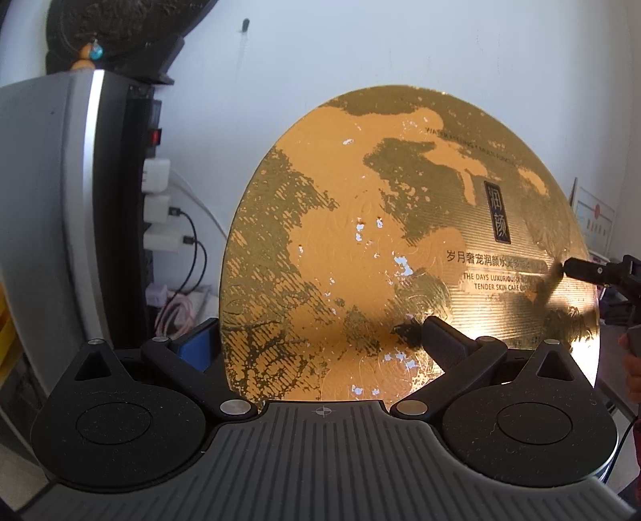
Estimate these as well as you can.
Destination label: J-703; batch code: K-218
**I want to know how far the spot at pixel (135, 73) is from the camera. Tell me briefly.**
0.321 m, roughly.

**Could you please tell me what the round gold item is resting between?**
The round gold item is between the black fingers of the gripper.

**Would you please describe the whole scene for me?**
A black gripper is in the foreground, with a round gold and orange item bearing printed text between its fingers. Behind it is a white wall, with a grey and black appliance-like object and some white plugs and cables on the left. Part of another dark device and someone's fingers can be seen at the right edge.

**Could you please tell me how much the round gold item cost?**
I'm sorry, but the photo doesn't show what the round gold item cost.

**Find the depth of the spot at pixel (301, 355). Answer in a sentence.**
I'd estimate 0.124 m.

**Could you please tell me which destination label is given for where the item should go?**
The destination label given is J-703.

